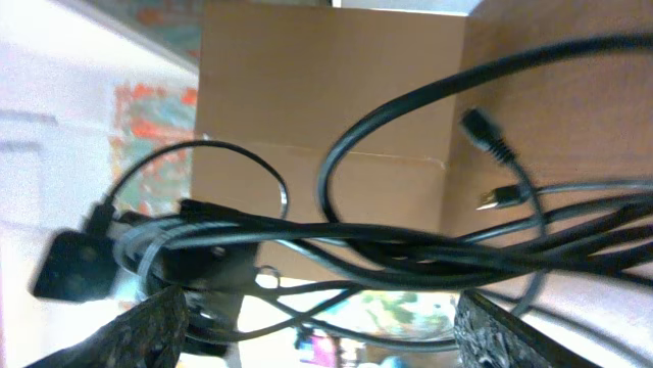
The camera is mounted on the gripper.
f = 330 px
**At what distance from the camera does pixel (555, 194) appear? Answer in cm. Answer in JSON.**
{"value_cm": 48.0}

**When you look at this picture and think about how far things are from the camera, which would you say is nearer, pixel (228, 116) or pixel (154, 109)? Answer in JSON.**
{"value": "pixel (228, 116)"}

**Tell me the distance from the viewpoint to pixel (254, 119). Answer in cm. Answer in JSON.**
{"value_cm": 98.3}

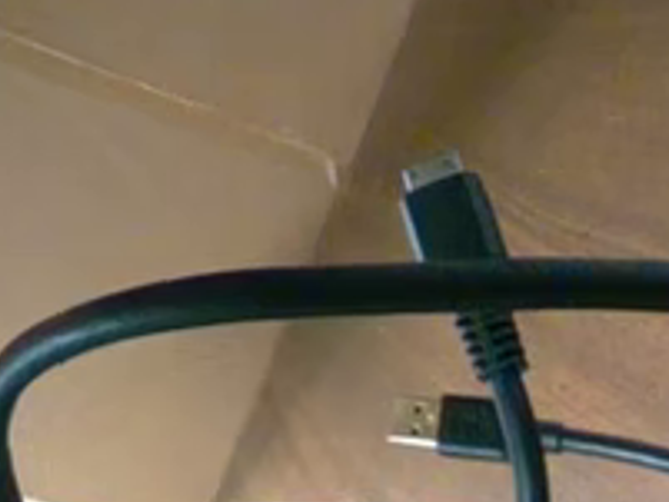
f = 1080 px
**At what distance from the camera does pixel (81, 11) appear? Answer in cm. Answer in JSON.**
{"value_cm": 92.7}

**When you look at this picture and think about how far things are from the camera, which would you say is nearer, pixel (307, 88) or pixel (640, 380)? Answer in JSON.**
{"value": "pixel (640, 380)"}

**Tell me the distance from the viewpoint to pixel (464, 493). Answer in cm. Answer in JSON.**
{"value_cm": 67.7}

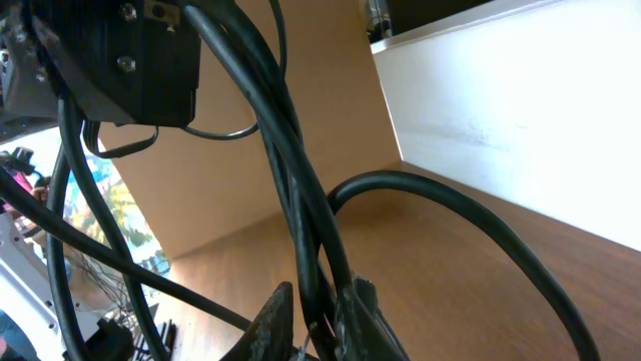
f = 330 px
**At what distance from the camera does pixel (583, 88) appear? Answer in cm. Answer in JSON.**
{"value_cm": 45.9}

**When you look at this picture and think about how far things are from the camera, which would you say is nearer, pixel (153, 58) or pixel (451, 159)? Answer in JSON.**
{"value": "pixel (153, 58)"}

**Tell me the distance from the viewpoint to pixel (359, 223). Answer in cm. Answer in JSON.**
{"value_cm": 81.3}

